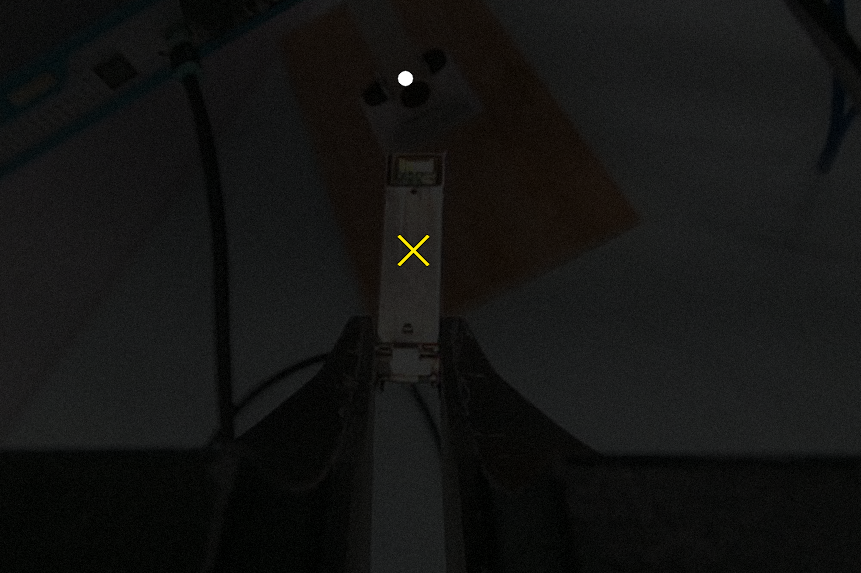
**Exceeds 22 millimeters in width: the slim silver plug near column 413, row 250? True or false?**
False

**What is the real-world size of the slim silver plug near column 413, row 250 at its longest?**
50 millimeters

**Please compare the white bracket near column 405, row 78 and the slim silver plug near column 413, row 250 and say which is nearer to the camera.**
The slim silver plug

